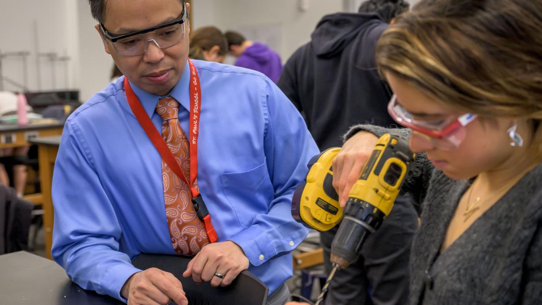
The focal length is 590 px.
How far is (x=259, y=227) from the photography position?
1600 mm

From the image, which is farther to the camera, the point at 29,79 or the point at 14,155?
the point at 29,79

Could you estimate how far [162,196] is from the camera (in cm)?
158

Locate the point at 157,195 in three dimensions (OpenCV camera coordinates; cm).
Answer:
(-30, 11, 158)

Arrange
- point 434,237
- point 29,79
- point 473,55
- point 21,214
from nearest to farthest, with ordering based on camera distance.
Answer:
point 473,55 < point 434,237 < point 21,214 < point 29,79

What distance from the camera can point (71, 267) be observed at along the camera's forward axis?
1483 millimetres

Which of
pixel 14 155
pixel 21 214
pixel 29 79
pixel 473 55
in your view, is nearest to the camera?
pixel 473 55

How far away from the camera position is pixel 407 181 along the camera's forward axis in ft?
4.34

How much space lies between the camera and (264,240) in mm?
1562

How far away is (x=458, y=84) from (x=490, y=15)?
112mm

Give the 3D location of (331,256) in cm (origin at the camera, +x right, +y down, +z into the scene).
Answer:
(12, 20, 113)

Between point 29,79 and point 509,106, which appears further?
point 29,79

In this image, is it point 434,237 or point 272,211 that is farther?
point 272,211

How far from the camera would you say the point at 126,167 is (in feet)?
5.17

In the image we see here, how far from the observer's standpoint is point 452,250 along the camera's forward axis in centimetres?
101

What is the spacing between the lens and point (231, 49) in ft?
18.8

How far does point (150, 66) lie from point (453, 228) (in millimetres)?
879

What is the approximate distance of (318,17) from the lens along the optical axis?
6.94 meters

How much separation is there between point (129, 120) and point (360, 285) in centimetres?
169

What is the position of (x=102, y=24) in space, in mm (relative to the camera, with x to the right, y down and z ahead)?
(-451, -343, 1564)

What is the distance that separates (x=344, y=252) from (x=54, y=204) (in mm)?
840

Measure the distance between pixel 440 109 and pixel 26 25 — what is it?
9937 millimetres

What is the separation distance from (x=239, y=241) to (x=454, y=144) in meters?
0.77
